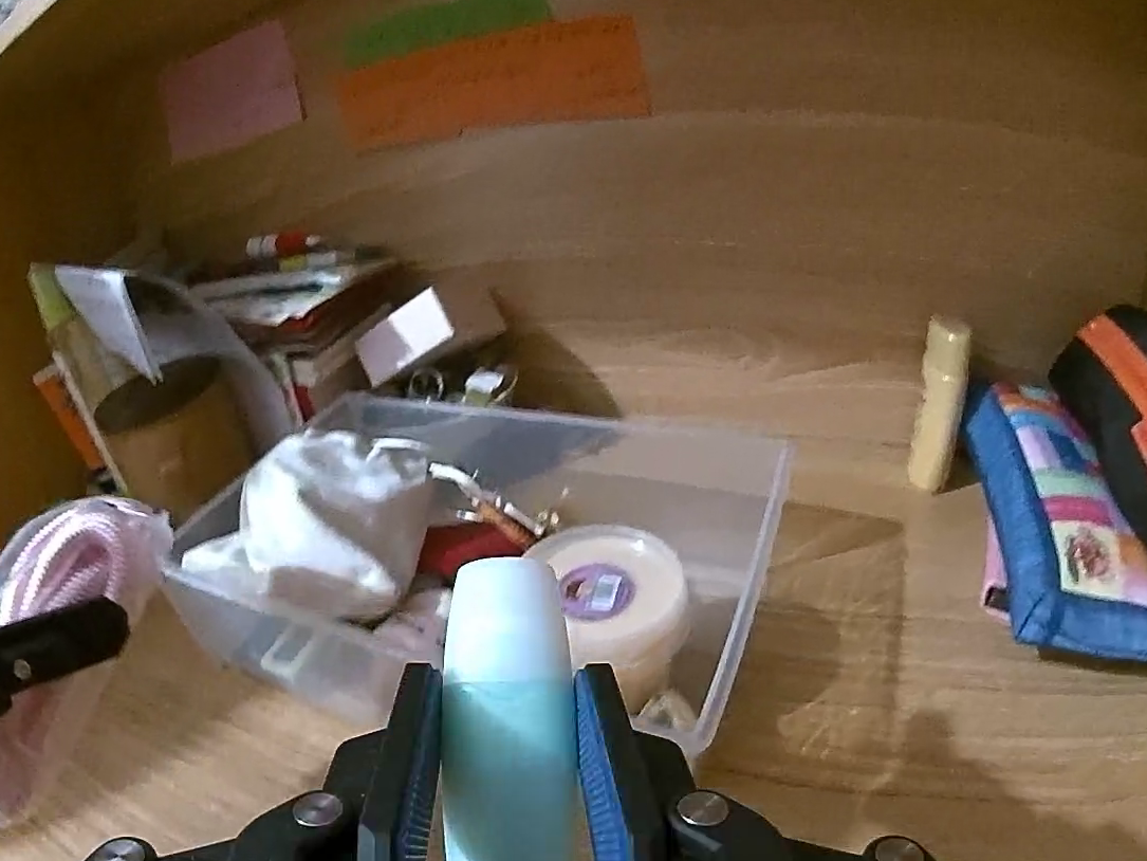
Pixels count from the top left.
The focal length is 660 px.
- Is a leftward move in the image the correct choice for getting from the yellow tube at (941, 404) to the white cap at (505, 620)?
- Yes
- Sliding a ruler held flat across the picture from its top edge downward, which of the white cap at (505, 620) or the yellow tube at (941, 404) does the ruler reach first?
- The yellow tube
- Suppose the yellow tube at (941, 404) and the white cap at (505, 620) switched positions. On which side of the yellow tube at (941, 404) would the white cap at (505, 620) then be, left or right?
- Right
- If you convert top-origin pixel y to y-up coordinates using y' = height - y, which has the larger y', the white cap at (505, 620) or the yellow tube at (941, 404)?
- The yellow tube
